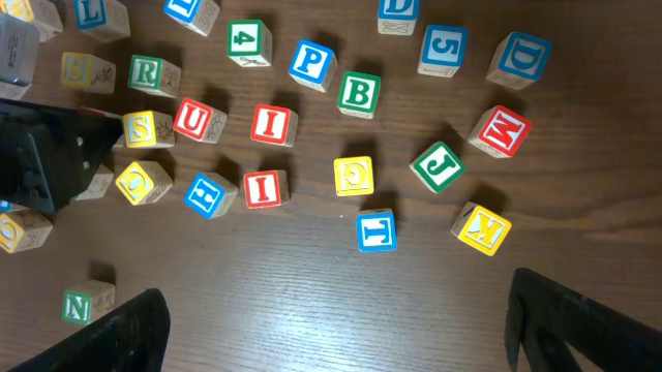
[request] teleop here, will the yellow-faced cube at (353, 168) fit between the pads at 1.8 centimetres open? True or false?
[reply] False.
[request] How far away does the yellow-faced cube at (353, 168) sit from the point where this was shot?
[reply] Approximately 27.0 centimetres.
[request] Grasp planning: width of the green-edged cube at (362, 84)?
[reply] The green-edged cube at (362, 84): about 3.0 centimetres.
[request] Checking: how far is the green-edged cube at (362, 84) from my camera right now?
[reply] About 26.6 centimetres from the camera.
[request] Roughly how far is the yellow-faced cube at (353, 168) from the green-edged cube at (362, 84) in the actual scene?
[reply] Around 6.8 centimetres, point to point.
